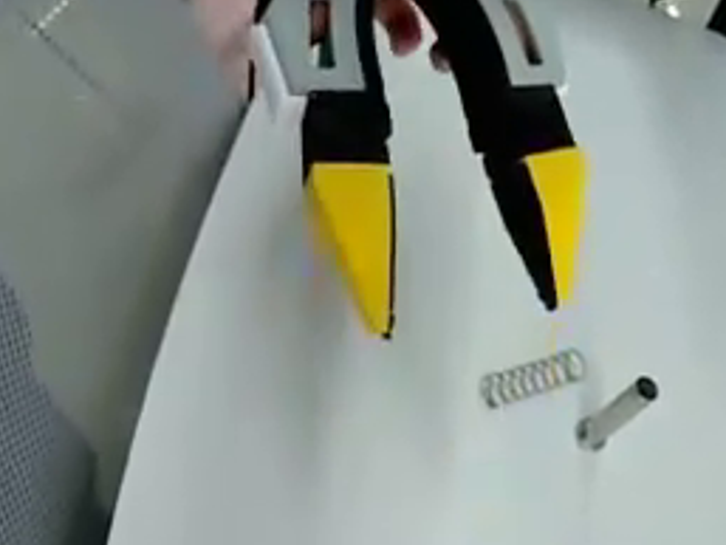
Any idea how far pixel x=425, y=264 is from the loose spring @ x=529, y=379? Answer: 8.0 centimetres
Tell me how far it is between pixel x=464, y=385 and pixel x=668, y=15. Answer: 49.5 centimetres
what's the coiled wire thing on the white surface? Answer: a metal spring
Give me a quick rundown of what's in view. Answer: A gripper with two black and yellow tapered jaws is open above a white table. A coil spring and a silver metal cylindrical part lie on the table near the right jaw. Part of a hand shows at the top, with a grey floor and some patterned fabric off to the left.
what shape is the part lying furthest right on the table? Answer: a narrow cylinder with a wider end
